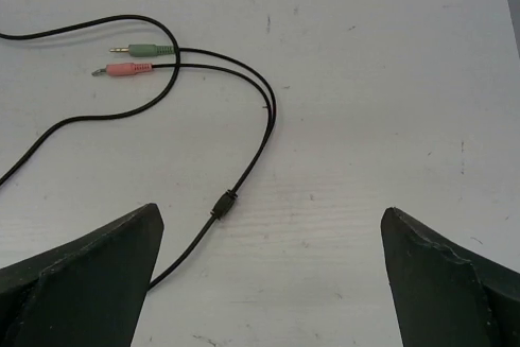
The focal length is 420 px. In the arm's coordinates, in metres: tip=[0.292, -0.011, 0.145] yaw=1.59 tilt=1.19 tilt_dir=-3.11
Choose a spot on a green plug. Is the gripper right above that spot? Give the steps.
Green plug: at (150, 49)
Where the gripper would land: (283, 256)
Error right in the picture ≈ -0.100 m
Error up in the picture ≈ 0.149 m
Picture right, in the arm's axes = (cos(yaw), sin(yaw)) = (cos(1.59), sin(1.59)) = (-0.019, 1.000)
Picture up, in the arm's axes = (-sin(yaw), cos(yaw)) = (-1.000, -0.019)
Move = error right × picture right + error up × picture up = -0.100 × (-0.019, 1.000) + 0.149 × (-1.000, -0.019) = (-0.147, -0.103) m
Target = tip + move = (0.292, -0.011) + (-0.147, -0.103) = (0.145, -0.114) m
Distance to move = √((-0.147)² + (-0.103)²) = 0.179 m
Lined up (within 0.02 m)? 0.179 ≥ 0.02, so no
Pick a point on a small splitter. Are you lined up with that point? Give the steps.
Small splitter: at (224, 205)
Where the gripper would land: (283, 256)
Error right in the picture ≈ -0.038 m
Error up in the picture ≈ 0.032 m
Picture right, in the arm's axes = (cos(yaw), sin(yaw)) = (cos(1.59), sin(1.59)) = (-0.019, 1.000)
Picture up, in the arm's axes = (-sin(yaw), cos(yaw)) = (-1.000, -0.019)
Move = error right × picture right + error up × picture up = -0.038 × (-0.019, 1.000) + 0.032 × (-1.000, -0.019) = (-0.031, -0.039) m
Target = tip + move = (0.292, -0.011) + (-0.031, -0.039) = (0.261, -0.050) m
Distance to move = √((-0.031)² + (-0.039)²) = 0.050 m
Lined up (within 0.02 m)? 0.050 ≥ 0.02, so no
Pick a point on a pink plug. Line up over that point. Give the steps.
Pink plug: at (128, 69)
Where the gripper would land: (283, 256)
Error right in the picture ≈ -0.114 m
Error up in the picture ≈ 0.132 m
Picture right, in the arm's axes = (cos(yaw), sin(yaw)) = (cos(1.59), sin(1.59)) = (-0.019, 1.000)
Picture up, in the arm's axes = (-sin(yaw), cos(yaw)) = (-1.000, -0.019)
Move = error right × picture right + error up × picture up = -0.114 × (-0.019, 1.000) + 0.132 × (-1.000, -0.019) = (-0.130, -0.117) m
Target = tip + move = (0.292, -0.011) + (-0.130, -0.117) = (0.162, -0.128) m
Distance to move = √((-0.130)² + (-0.117)²) = 0.175 m
Lined up before moving (within 0.02 m)? 0.175 ≥ 0.02, so no
